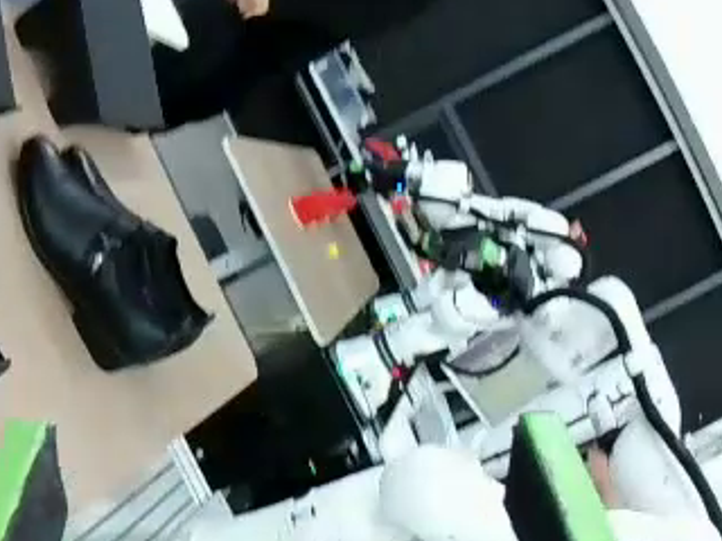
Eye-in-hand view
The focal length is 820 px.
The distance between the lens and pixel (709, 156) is 4000 mm.
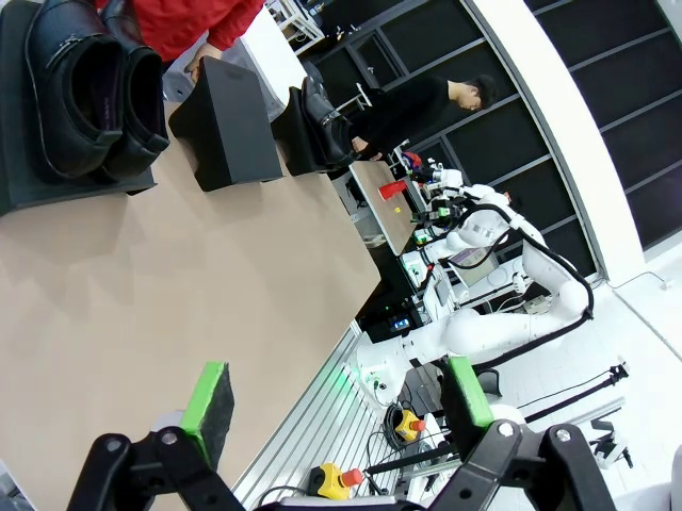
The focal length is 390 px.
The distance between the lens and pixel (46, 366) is 285 mm.
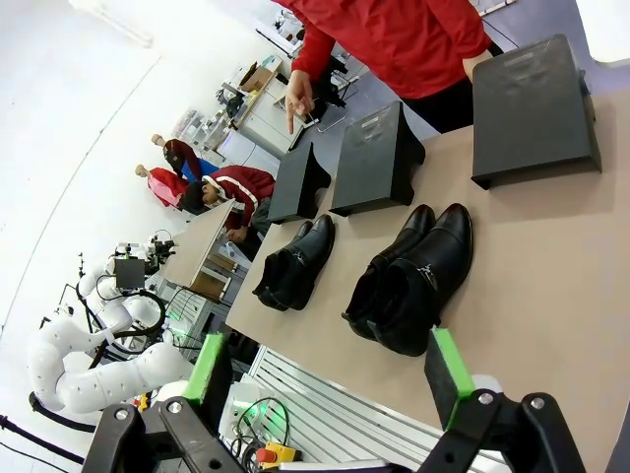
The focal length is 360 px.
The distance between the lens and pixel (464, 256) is 534 mm.
